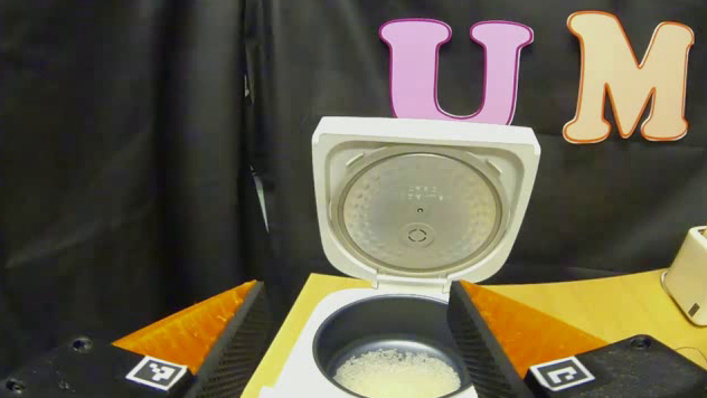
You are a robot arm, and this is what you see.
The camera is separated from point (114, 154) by 436 mm.
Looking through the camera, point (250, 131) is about 700 mm away.
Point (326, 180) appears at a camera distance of 369 mm.
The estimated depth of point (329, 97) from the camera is 675 mm.
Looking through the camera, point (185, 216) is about 635 mm away.
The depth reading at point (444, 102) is 653 mm.
